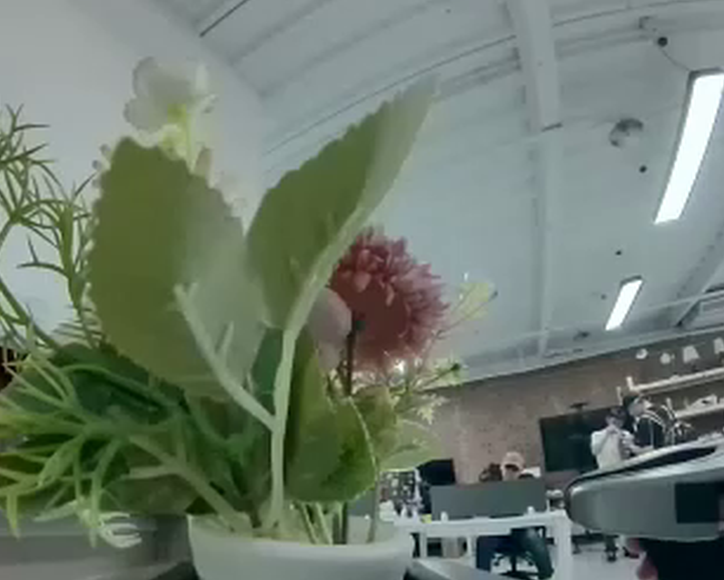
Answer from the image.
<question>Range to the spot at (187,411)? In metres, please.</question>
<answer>0.066 metres</answer>
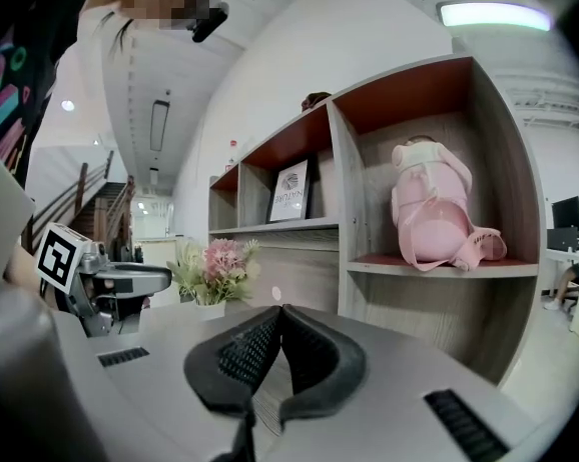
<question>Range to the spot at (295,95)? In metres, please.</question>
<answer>0.415 metres</answer>
